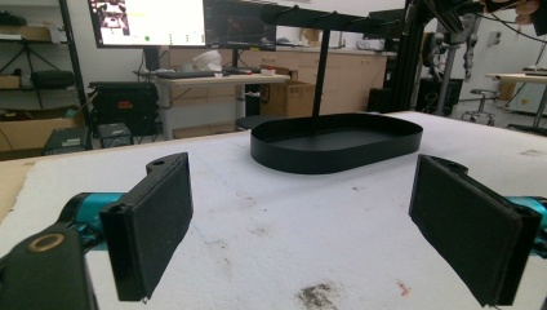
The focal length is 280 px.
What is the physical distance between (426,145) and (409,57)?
0.992m

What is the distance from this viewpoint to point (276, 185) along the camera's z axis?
0.303 meters

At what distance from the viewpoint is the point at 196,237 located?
0.206 metres

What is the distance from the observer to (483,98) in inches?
131.70

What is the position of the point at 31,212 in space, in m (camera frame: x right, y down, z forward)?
(-0.197, 0.048, 0.227)

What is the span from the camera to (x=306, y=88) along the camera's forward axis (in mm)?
2077

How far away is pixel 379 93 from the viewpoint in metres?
2.898

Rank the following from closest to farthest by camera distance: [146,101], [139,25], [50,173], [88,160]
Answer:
[50,173] < [88,160] < [139,25] < [146,101]

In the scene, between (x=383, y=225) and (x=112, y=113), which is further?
(x=112, y=113)

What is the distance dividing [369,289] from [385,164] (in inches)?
9.95

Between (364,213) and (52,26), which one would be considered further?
(52,26)

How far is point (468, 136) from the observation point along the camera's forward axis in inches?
22.04

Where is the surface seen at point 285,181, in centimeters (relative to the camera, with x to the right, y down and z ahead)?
(1.5, 3.1, 31.4)

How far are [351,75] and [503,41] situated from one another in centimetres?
227.1

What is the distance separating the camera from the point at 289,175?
33.5cm

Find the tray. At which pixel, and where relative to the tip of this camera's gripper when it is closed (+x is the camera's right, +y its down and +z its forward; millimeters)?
(336, 154), offset (66, -7, 226)

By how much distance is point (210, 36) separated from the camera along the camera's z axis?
1820 millimetres

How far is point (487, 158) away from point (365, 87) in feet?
9.159
